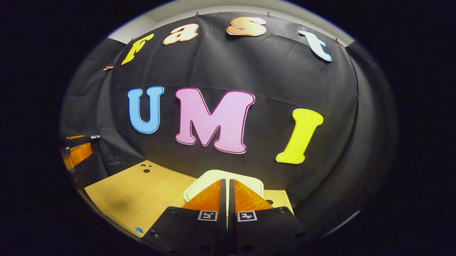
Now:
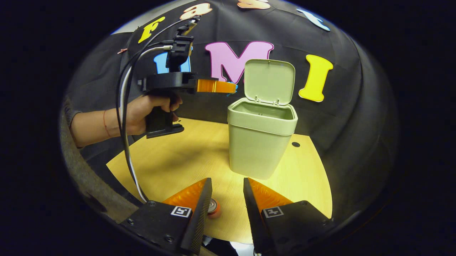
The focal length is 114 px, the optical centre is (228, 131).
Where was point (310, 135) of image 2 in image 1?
[286, 189]
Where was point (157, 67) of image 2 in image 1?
[129, 104]
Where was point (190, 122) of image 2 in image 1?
[159, 171]
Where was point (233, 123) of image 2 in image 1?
hidden
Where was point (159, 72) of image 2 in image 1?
[130, 111]
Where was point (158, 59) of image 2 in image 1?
[132, 95]
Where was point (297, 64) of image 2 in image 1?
[279, 124]
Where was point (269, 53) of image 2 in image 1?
[248, 109]
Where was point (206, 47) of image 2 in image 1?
[177, 94]
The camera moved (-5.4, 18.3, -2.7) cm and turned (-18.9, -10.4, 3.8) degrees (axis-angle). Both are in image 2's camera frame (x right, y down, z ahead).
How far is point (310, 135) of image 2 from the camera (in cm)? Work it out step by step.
Match in image 1: (286, 189)
Lens distortion: too large to triangulate
Estimated depth ≈ 63.5 cm
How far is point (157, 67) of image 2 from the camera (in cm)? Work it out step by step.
Match in image 1: (129, 104)
Lens distortion: too large to triangulate
Estimated depth ≈ 53.4 cm
